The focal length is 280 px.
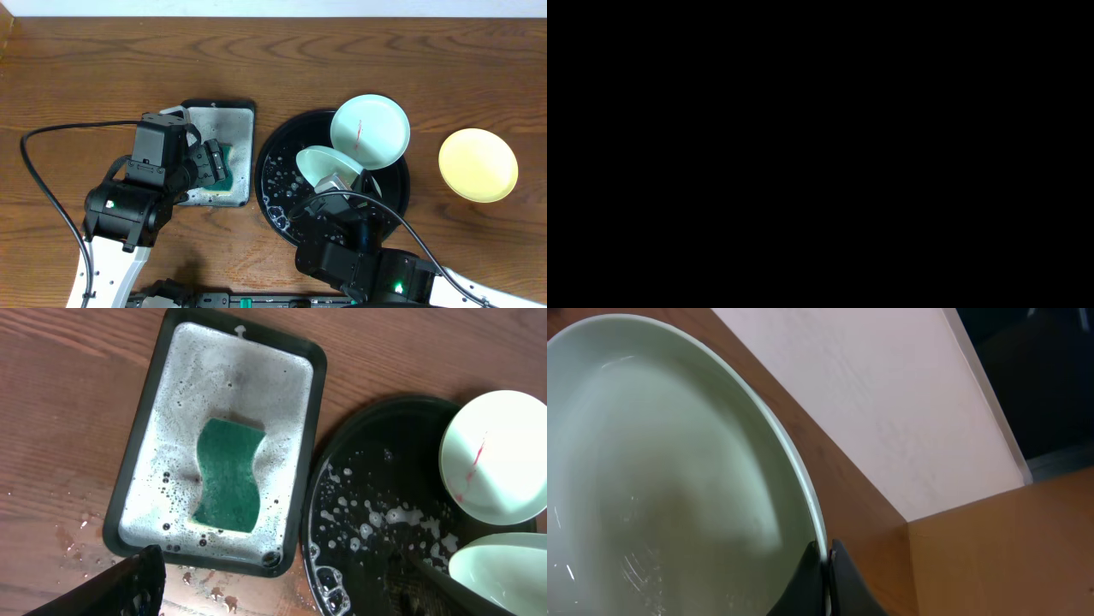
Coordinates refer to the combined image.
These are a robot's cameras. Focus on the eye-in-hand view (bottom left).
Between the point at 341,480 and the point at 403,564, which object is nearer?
the point at 403,564

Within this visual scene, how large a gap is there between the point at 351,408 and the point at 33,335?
14.75 inches

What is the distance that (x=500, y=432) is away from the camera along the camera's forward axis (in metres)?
0.39

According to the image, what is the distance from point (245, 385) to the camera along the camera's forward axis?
1.088ft

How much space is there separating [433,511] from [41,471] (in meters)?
0.46

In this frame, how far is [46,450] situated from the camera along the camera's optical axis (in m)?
0.28

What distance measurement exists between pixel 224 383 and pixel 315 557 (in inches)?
9.08

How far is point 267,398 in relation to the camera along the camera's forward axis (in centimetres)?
33.7

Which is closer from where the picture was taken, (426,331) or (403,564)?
(403,564)

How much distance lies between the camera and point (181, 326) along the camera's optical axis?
31.6 cm

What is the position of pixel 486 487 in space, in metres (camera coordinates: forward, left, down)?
(0.397, -0.305, 0.036)

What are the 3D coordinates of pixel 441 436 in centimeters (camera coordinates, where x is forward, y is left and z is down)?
(39.1, -23.5, -3.6)

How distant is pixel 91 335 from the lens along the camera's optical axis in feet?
1.00

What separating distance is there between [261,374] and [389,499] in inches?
8.94

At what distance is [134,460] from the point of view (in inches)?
11.28

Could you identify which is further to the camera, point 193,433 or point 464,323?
point 464,323

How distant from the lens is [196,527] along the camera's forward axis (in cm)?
29.5

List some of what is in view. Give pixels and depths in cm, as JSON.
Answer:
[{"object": "grey tray", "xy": [248, 393], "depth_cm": 33.1}, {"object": "green sponge", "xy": [227, 475], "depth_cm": 29.0}]
